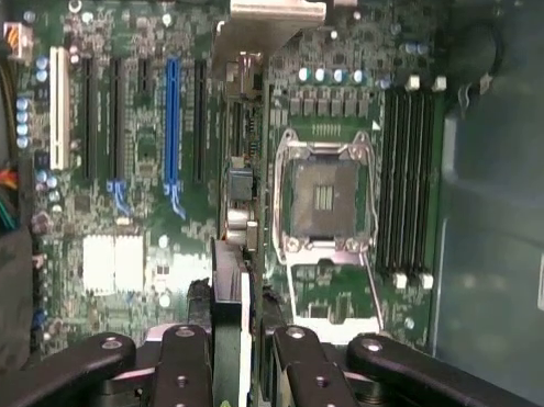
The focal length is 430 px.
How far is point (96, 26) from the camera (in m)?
0.32
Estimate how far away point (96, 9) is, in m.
0.31
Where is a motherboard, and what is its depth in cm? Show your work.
Position in the image: (157, 155)
Edge pixels: (35, 170), (438, 162)
Apparent size = sqrt((438 - 35)^2 + (170 - 162)^2) = 403 px
Actual size: about 30.4 cm
Depth = focal length * actual size / apparent size = 430 * 30.4 / 403 = 32.4 cm
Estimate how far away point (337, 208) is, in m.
0.33
